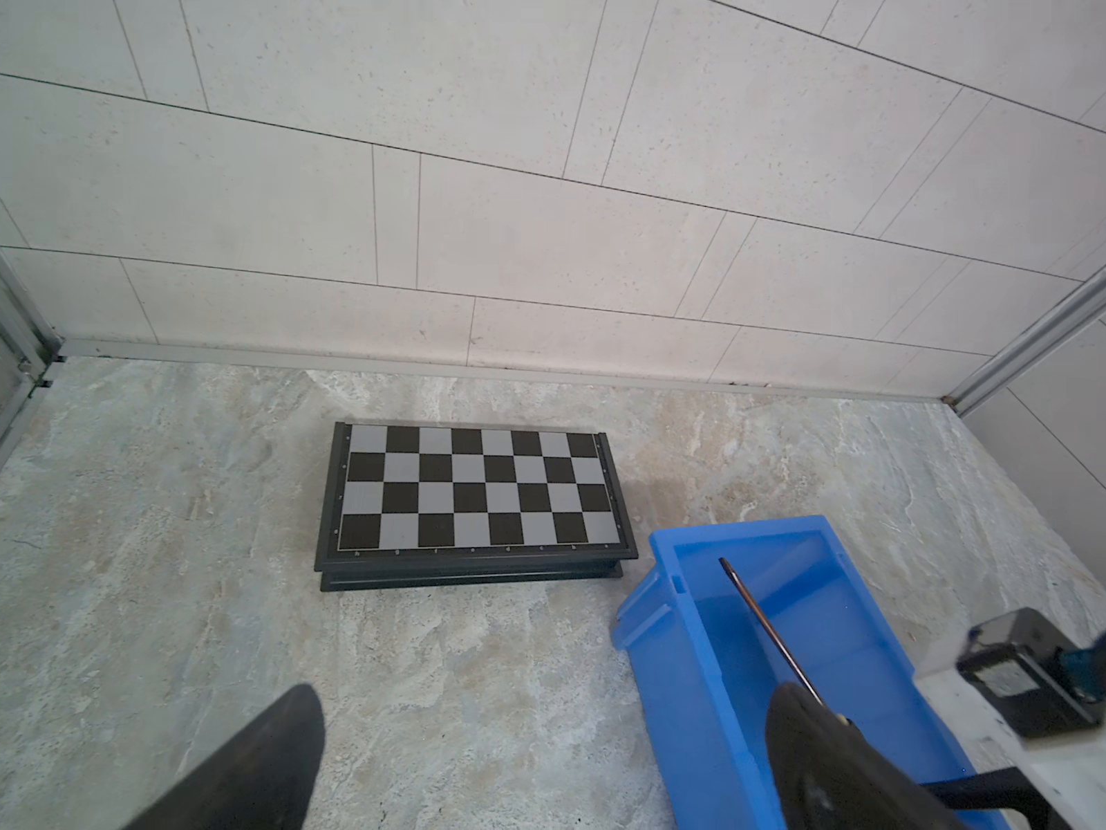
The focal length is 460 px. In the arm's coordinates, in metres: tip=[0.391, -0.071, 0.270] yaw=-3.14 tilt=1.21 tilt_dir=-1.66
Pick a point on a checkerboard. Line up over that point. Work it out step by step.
Checkerboard: pixel (476, 488)
Where the gripper would land: (451, 810)
Error right in the image ≈ -0.011 m, after correcting for the viewing angle (in raw pixels, the point is right of the landing spot)
Error up in the image ≈ 0.192 m
Image right, in the arm's axes = (cos(yaw), sin(yaw)) = (cos(-3.14), sin(-3.14)) = (-1.000, -0.002)
Image up, in the arm's axes = (-sin(yaw), cos(yaw)) = (0.002, -1.000)
Move = error right × image right + error up × image up = -0.011 × (-1.000, -0.002) + 0.192 × (0.002, -1.000) = (0.011, -0.192) m
New position = tip + move = (0.391, -0.071) + (0.011, -0.192) = (0.402, -0.263) m
Length of the move = √(0.011² + (-0.192)²) = 0.192 m
Lined up to begin with (within 0.02 m)? 0.192 ≥ 0.02, so no
